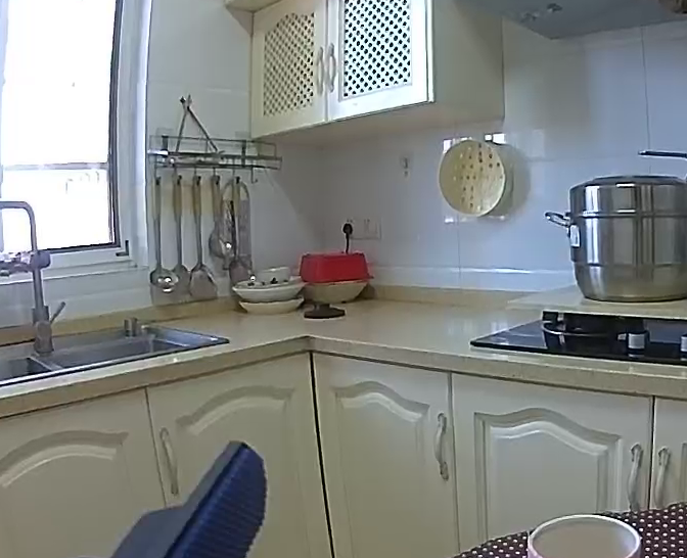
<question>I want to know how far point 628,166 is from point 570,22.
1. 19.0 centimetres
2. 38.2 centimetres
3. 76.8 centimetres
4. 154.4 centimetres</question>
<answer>2. 38.2 centimetres</answer>
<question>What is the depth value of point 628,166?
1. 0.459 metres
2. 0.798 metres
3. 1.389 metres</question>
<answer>3. 1.389 metres</answer>
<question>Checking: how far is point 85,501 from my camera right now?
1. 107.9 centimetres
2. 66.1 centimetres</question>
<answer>1. 107.9 centimetres</answer>
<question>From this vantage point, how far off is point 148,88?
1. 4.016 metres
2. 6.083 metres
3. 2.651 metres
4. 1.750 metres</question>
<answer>4. 1.750 metres</answer>
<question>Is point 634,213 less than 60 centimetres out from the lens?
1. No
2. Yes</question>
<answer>1. No</answer>
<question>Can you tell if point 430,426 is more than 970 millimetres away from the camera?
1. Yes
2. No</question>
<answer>1. Yes</answer>
